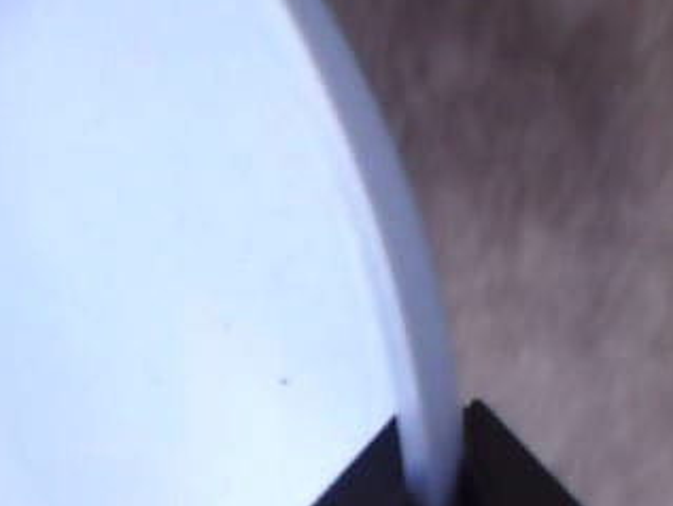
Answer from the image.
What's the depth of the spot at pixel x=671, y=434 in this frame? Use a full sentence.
Along the camera's viewing axis, the spot at pixel x=671, y=434 is 18.2 cm out.
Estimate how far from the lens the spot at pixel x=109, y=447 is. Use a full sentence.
The distance between the camera and the spot at pixel x=109, y=447 comes out to 18.7 cm.
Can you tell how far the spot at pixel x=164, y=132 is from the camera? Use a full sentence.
The spot at pixel x=164, y=132 appears at a camera distance of 14.8 cm.
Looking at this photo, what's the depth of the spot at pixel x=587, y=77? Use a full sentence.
The distance between the camera and the spot at pixel x=587, y=77 comes out to 18.8 cm.
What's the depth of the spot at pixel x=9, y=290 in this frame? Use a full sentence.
The camera sees the spot at pixel x=9, y=290 at a depth of 20.0 cm.
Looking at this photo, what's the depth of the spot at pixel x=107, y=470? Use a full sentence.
The camera sees the spot at pixel x=107, y=470 at a depth of 18.8 cm.
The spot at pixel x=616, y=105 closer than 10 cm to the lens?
nope
